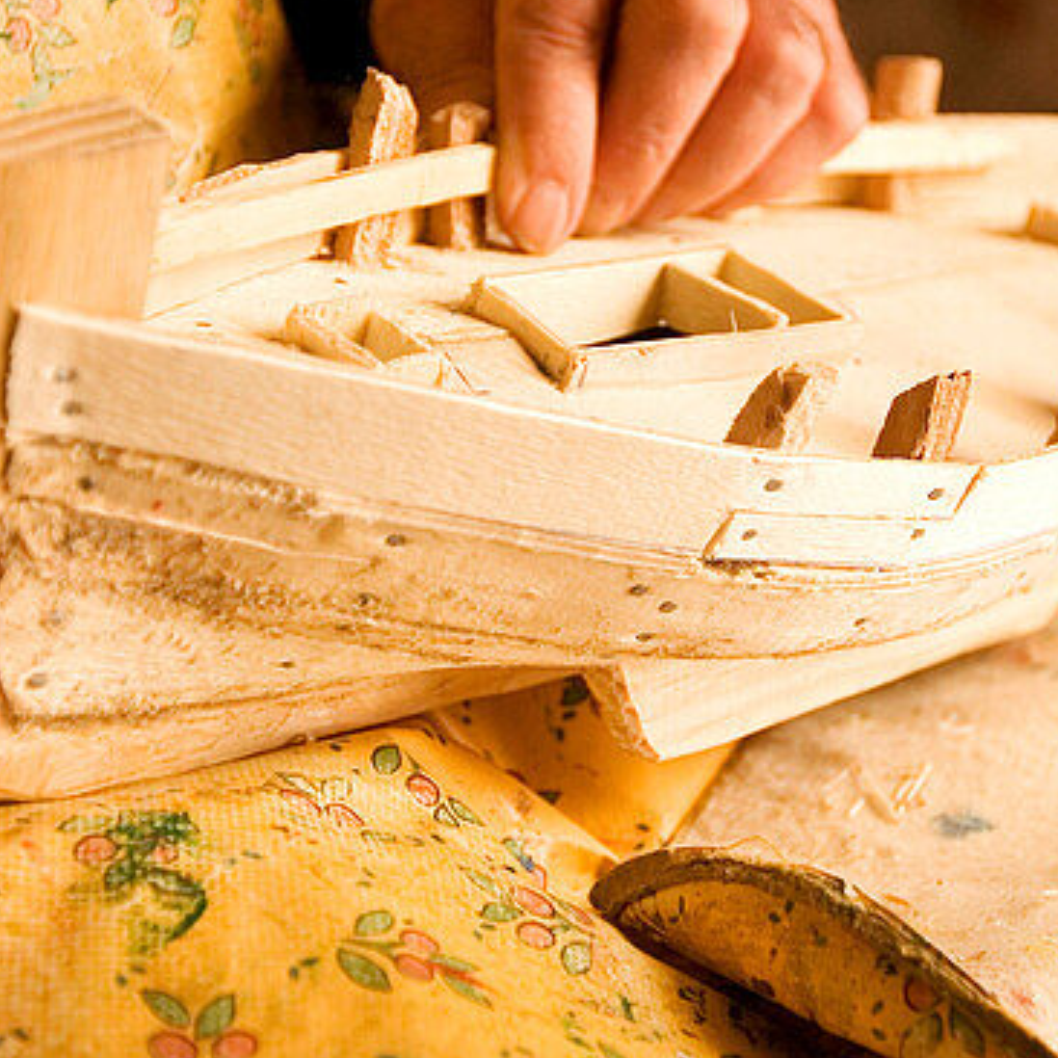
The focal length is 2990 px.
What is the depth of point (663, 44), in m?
0.64
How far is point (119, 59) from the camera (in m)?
0.64
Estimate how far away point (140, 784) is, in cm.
54.9
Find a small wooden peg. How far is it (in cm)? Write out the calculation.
Location: (377, 151)
Opposite edges: (365, 264), (383, 70)
Size in the image = √((383 - 365)² + (264 - 70)²) = 195 px
Physical size ≈ 4.0 cm
Depth = focal length · physical size / size in the image = 2990 · 4.0 / 195 = 61.3 cm
